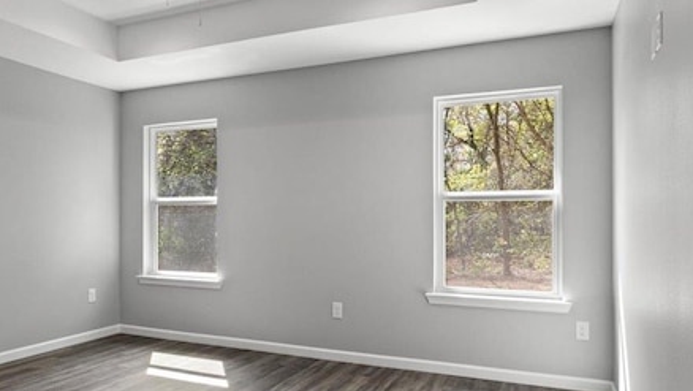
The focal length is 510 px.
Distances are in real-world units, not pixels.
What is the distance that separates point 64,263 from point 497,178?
3910 millimetres

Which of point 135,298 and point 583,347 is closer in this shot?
point 583,347

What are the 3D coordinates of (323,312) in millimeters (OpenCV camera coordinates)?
(-203, 1002, 4326)

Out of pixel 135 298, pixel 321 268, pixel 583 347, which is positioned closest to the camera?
pixel 583 347

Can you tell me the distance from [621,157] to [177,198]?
3.84 metres

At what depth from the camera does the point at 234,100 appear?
473 centimetres

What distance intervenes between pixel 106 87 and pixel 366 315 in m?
3.47

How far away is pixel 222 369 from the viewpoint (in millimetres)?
3948

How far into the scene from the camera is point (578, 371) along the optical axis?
363 cm

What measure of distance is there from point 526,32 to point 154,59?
2.89 m

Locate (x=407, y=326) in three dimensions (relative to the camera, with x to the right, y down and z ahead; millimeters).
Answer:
(475, 1042, 4051)

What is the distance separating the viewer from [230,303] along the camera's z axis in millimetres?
4680

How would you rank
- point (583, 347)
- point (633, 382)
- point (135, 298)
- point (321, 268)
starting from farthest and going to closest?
1. point (135, 298)
2. point (321, 268)
3. point (583, 347)
4. point (633, 382)

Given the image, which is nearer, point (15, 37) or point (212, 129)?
point (15, 37)

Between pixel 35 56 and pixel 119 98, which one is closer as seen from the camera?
pixel 35 56

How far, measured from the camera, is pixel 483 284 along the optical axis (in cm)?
396

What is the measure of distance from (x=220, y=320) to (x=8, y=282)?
1.82 meters

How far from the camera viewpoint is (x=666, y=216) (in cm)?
191

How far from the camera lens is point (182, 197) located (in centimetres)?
505

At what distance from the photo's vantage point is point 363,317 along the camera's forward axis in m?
4.19

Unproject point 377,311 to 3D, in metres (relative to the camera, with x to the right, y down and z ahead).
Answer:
(0.24, 0.94, 4.15)

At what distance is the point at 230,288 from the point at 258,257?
436 mm

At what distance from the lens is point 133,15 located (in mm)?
4014
